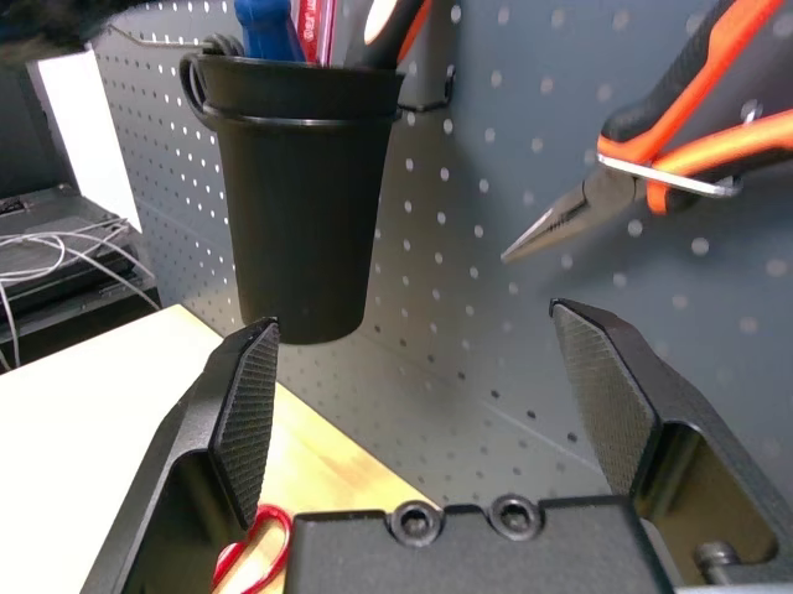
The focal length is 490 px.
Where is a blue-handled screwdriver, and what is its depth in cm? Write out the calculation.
Position in the image: (270, 25)
Opposite edges: (243, 36), (294, 25)
Apparent size = sqrt((294 - 243)**2 + (36 - 25)**2) = 52 px
Real size ~ 2.1 cm
Distance = focal length * real size / apparent size = 490 * 2.1 / 52 = 19.8 cm
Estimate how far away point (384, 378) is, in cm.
35.8
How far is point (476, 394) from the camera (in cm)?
29.4
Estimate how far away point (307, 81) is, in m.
0.180
